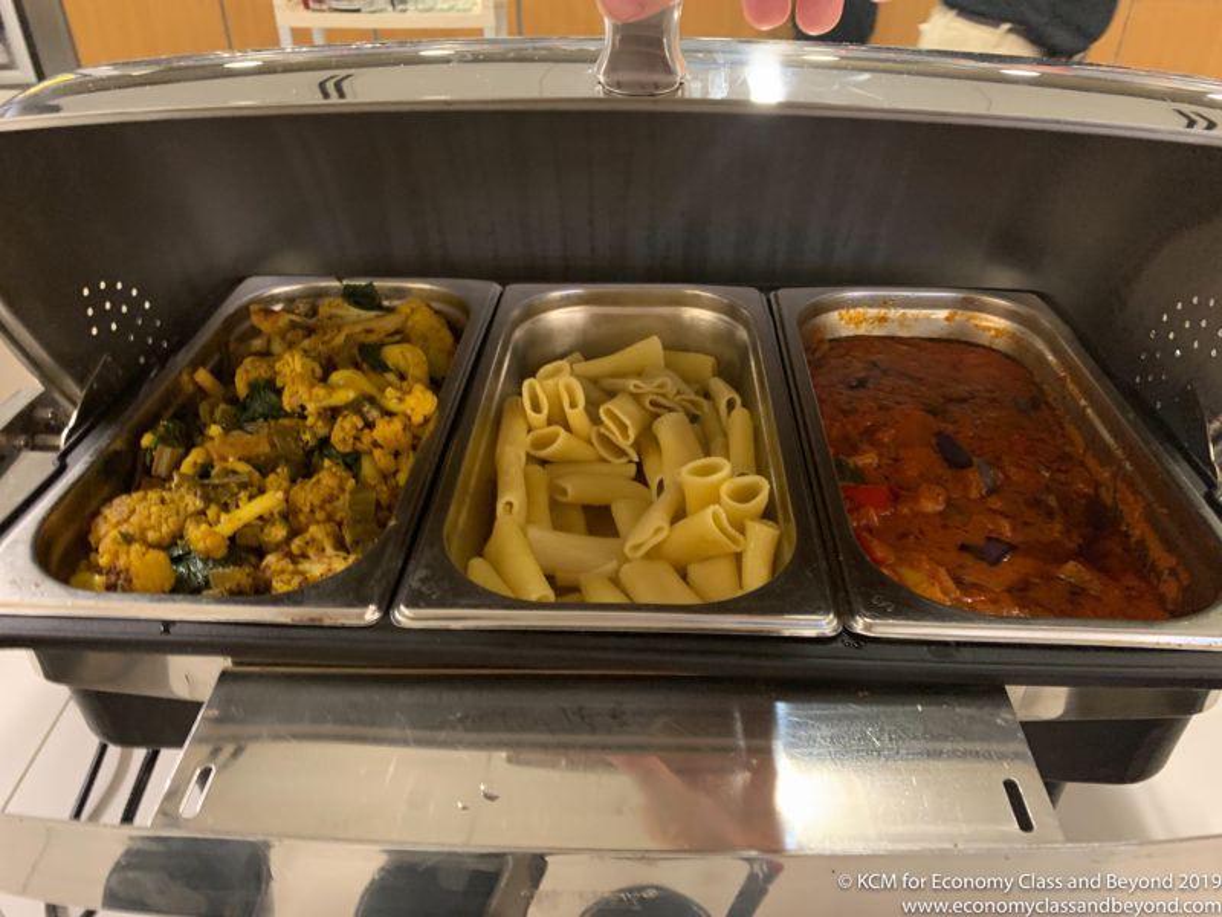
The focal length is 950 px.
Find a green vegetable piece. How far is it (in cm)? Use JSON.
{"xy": [202, 567], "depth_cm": 40.0}
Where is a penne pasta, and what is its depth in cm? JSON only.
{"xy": [510, 462], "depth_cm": 45.2}
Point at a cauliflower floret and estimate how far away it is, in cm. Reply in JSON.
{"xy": [145, 517], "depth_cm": 40.6}
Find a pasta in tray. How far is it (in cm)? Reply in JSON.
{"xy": [628, 483], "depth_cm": 47.0}
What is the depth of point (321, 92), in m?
0.32
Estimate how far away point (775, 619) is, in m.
0.35
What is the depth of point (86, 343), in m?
0.43
